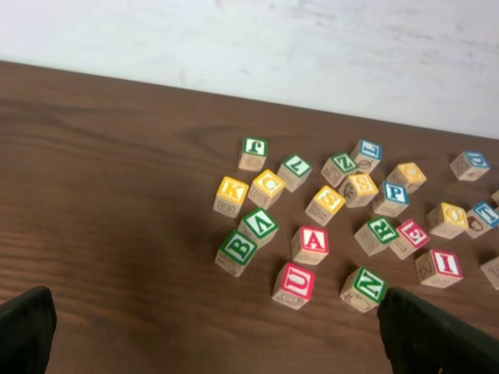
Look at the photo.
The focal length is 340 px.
### How far should the end effector advance along its axis to be level with the block at (x=296, y=279)? A rough figure will do.
7 inches

### Side of the block at (x=296, y=279) with respect to the end effector: left or right?
Right

